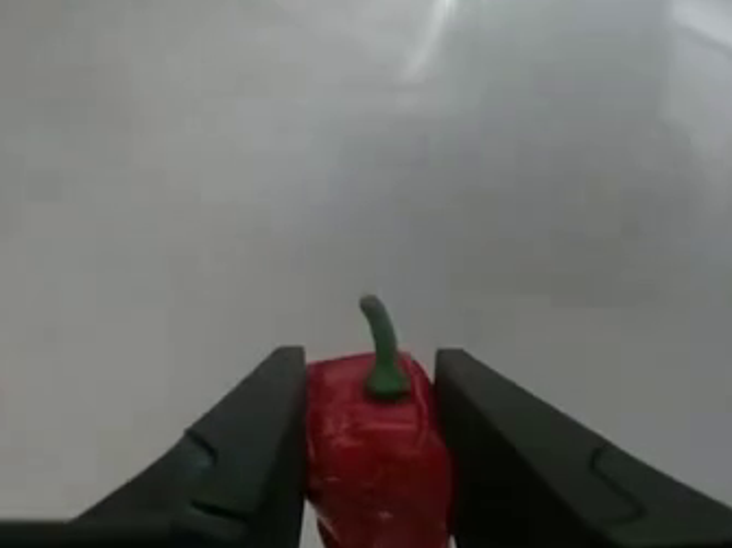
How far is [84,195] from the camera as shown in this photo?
6.50 inches

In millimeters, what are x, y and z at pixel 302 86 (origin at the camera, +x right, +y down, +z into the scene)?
(-13, -39, 146)

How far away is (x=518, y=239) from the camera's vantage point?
145 millimetres

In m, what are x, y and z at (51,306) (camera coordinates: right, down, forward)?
(-0.081, 0.008, 0.176)

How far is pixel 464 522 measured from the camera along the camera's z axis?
9.2 cm

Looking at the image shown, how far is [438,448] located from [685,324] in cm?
7.5

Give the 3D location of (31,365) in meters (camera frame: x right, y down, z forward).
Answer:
(-0.089, 0.024, 0.183)

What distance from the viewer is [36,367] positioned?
0.183m

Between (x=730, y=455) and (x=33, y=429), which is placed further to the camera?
(x=33, y=429)

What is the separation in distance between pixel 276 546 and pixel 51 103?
0.130 metres

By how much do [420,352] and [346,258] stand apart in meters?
0.026

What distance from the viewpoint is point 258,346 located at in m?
0.165

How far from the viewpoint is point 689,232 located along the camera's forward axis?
138 millimetres

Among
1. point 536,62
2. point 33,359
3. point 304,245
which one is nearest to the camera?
point 536,62

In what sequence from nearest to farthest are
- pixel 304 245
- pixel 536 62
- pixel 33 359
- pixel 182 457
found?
1. pixel 182 457
2. pixel 536 62
3. pixel 304 245
4. pixel 33 359

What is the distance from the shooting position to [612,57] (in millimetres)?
132

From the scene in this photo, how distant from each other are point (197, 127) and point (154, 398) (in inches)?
2.74

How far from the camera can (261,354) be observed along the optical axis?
0.166 metres

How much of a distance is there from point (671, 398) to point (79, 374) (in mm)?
139

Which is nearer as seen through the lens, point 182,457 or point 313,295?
point 182,457

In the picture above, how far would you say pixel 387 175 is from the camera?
14.8cm

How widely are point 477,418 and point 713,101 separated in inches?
3.23
